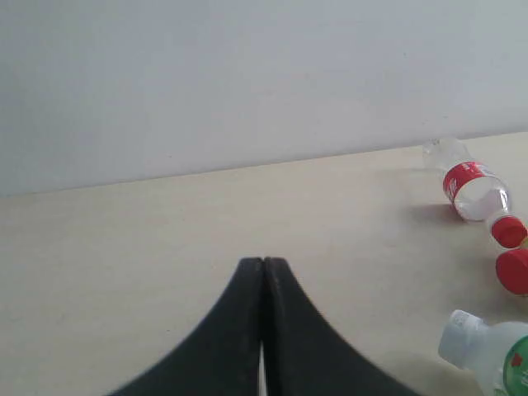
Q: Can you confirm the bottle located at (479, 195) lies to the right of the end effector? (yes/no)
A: Yes
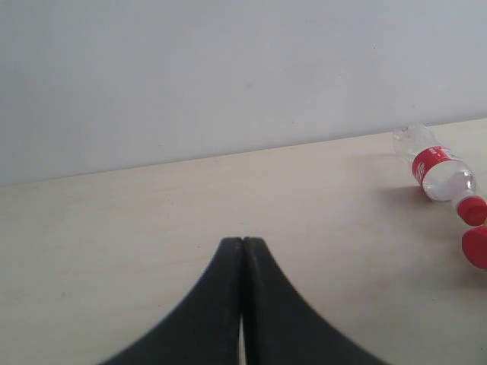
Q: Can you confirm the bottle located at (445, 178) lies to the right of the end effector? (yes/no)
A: Yes
